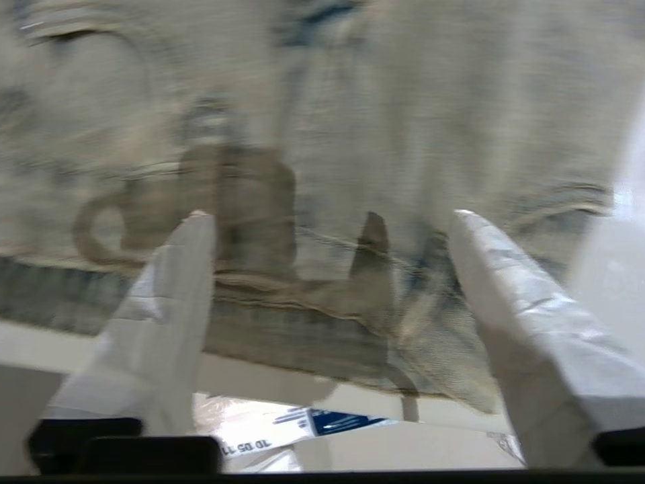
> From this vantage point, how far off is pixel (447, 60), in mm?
179 millimeters
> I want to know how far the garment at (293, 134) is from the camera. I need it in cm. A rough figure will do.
19 centimeters
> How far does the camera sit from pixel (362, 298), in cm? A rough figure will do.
20 centimeters
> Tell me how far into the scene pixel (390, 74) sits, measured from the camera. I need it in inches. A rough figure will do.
7 inches
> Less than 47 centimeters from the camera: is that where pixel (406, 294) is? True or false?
true
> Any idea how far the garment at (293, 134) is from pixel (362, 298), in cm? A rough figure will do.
8 centimeters
